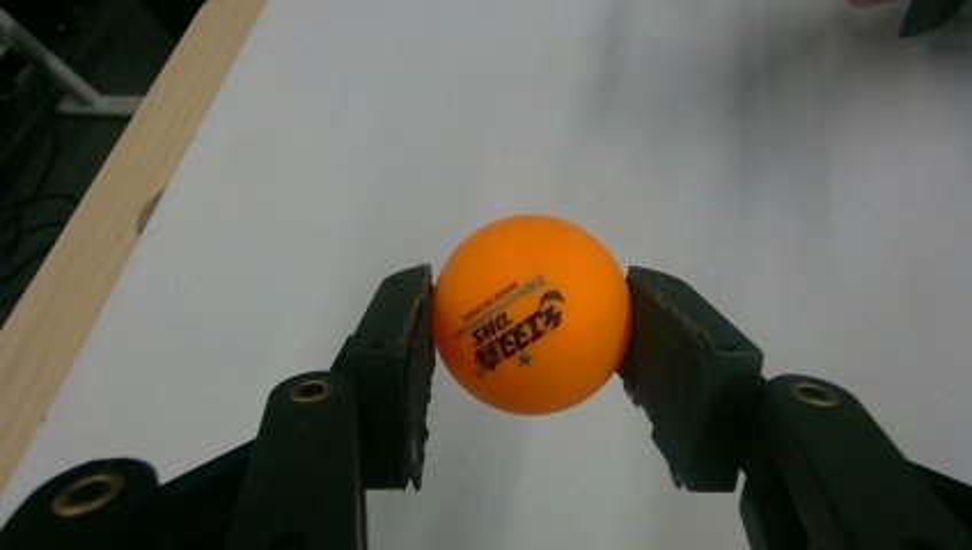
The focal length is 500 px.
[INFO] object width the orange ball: 3.4 cm
